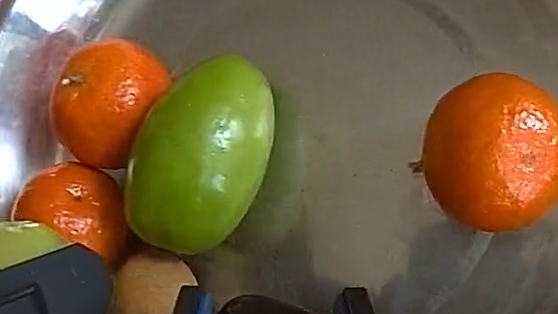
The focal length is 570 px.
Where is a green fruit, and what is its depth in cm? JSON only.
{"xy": [201, 148], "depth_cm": 14.8}
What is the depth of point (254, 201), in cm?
17.3
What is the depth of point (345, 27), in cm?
17.4
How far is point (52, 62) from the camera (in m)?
0.20
